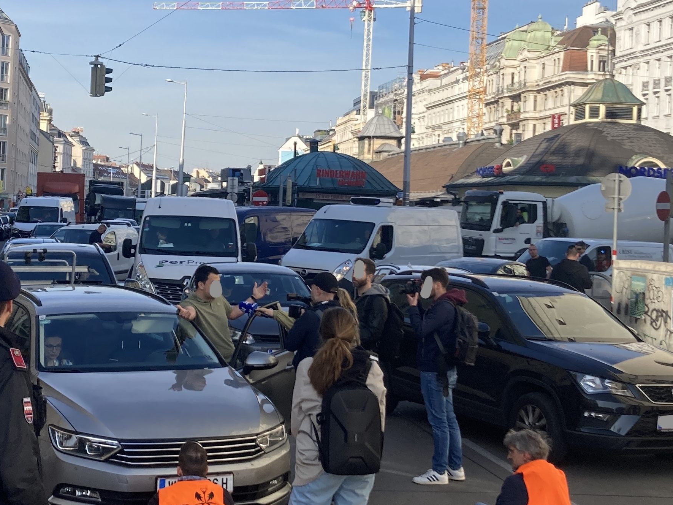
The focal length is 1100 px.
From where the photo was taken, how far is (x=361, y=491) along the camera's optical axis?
220 inches

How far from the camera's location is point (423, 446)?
1077 cm

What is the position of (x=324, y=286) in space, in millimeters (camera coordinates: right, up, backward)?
(-89, -241, -7889)

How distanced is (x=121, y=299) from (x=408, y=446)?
11.2 feet

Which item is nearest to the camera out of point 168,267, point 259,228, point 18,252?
point 18,252

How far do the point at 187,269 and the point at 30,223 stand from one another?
2459cm

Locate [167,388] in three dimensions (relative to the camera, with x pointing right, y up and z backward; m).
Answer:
(-1.13, -0.91, -7.28)

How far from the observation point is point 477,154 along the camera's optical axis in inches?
2487

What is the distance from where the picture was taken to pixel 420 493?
8769 mm

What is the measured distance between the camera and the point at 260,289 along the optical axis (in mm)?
9600

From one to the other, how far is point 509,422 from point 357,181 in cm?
3404

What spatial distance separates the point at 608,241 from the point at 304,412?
84.0 ft

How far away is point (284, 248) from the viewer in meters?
30.7

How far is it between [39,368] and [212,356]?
1322 millimetres

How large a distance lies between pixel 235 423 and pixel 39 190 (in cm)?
4674

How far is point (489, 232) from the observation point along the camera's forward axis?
113ft

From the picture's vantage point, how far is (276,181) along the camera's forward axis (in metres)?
46.3

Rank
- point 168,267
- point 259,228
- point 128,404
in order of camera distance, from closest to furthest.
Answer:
1. point 128,404
2. point 168,267
3. point 259,228

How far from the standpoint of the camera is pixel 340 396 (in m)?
5.40

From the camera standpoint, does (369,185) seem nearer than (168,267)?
No

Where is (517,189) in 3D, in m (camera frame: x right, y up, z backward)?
(8.02, 2.85, -50.98)

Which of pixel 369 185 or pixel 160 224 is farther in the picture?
pixel 369 185

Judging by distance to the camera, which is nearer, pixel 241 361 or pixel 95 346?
pixel 95 346
